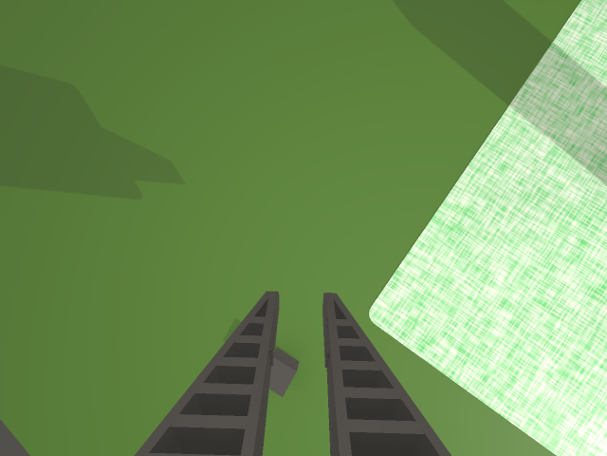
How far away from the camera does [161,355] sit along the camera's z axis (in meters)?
0.212

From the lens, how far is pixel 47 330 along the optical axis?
0.723 ft

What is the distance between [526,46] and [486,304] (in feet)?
0.632

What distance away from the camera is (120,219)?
8.85 inches

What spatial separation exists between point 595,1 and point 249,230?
0.307m

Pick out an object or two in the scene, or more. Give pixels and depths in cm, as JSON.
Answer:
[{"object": "cube", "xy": [282, 371], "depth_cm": 18.6}]

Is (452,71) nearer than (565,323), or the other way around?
(565,323)

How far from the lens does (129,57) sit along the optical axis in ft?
0.782

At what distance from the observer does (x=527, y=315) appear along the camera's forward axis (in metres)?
0.195

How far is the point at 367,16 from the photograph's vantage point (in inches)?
8.90

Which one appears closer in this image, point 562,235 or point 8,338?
point 562,235

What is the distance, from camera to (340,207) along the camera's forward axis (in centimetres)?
21.3

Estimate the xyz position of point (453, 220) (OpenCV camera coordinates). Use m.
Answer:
(0.107, -0.005, 0.205)

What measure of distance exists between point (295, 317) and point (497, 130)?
199 mm

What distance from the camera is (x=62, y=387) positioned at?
215 mm

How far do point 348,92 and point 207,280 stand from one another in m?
0.178

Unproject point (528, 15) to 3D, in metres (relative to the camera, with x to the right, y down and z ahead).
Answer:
(0.169, -0.159, 0.216)
